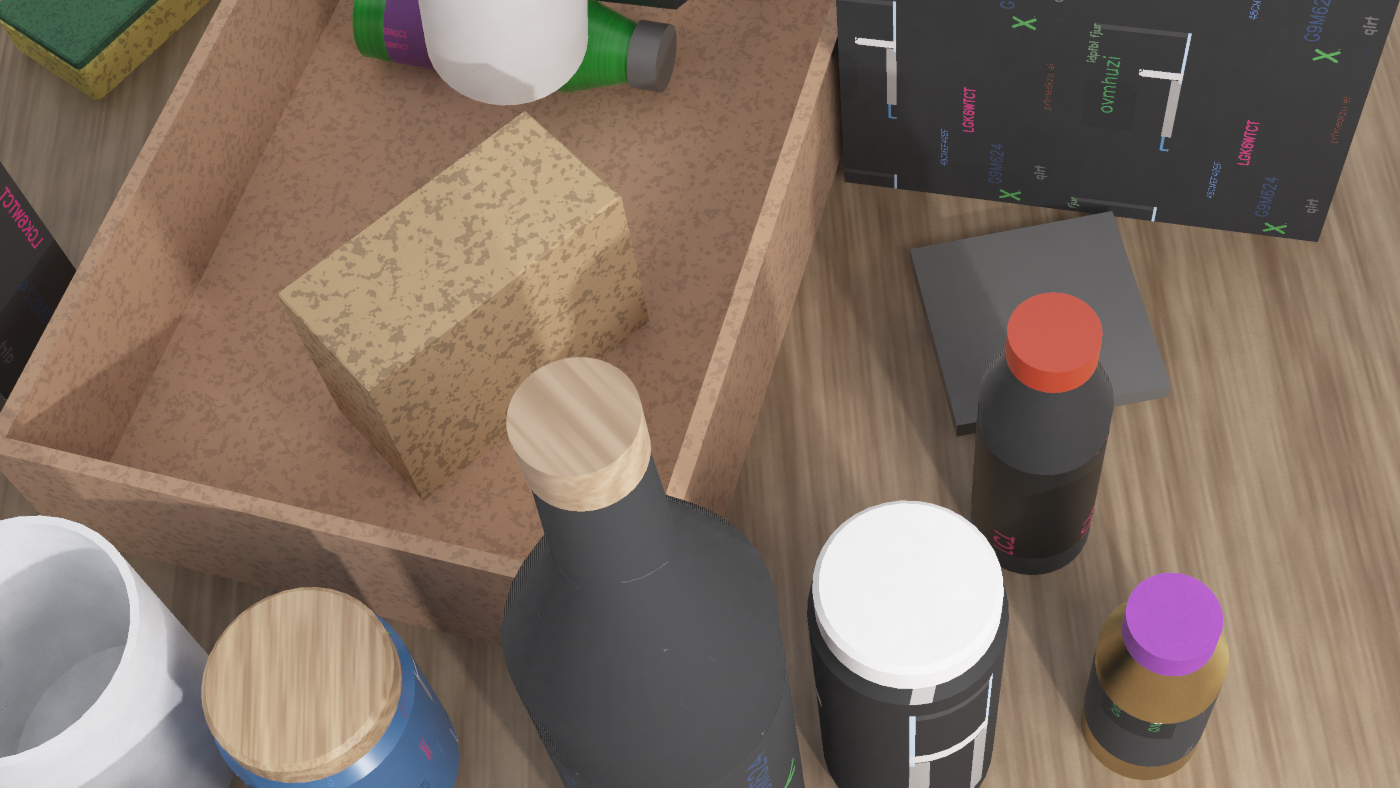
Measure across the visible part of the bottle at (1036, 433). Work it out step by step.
True span ≈ 4.4 cm
Opposite edges: (976, 428), (1107, 439)
Span in pixels = √((1107 − 976)² + (439 − 428)²) = 131 px
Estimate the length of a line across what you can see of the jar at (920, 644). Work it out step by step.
True span ≈ 5.8 cm
Opposite edges: (810, 644), (1005, 644)
Span in pixels = 1005 − 810 = 195 px
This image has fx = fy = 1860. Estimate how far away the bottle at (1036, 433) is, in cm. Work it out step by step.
Depth = focal length × true span ÷ span in pixels = 1860 × 4.4 ÷ 131 = 62.5 cm
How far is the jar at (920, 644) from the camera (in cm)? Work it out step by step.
Depth = focal length × true span ÷ span in pixels = 1860 × 5.8 ÷ 195 = 55.3 cm
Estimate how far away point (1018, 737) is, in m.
0.671
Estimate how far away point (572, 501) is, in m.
0.410
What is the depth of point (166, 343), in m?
0.787
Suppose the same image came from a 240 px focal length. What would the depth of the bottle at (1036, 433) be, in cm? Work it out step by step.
Depth = focal length × true span ÷ span in pixels = 240 × 4.4 ÷ 131 = 8.1 cm
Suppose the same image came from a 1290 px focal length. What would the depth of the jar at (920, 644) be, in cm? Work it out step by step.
Depth = focal length × true span ÷ span in pixels = 1290 × 5.8 ÷ 195 = 38.4 cm
